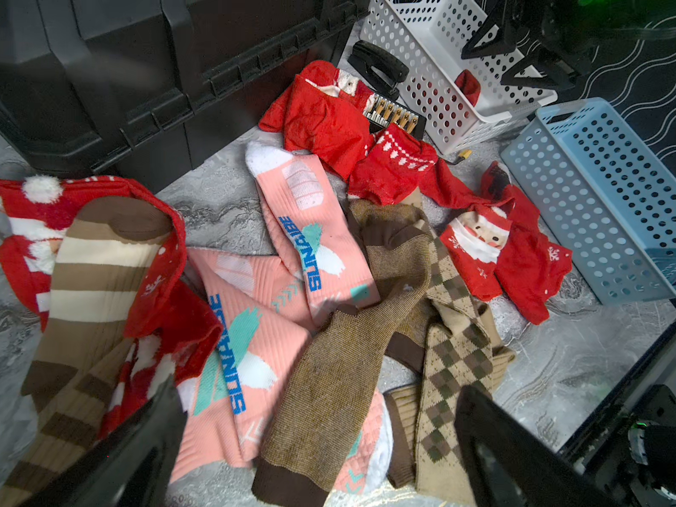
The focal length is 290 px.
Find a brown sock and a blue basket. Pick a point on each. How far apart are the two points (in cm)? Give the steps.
Brown sock: pixel (311, 435), depth ≈ 23.1 cm
Blue basket: pixel (623, 229), depth ≈ 37.3 cm
Gap in the image plane ≈ 43.5 cm
Depth gap = 37.3 - 23.1 = 14.2 cm
Total distance = sqrt(gap in the image plane^2 + depth gap^2) = sqrt(43.5^2 + 14.2^2) = 45.8 cm
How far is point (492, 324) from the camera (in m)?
0.331
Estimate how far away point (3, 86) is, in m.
0.154
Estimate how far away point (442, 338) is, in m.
0.308
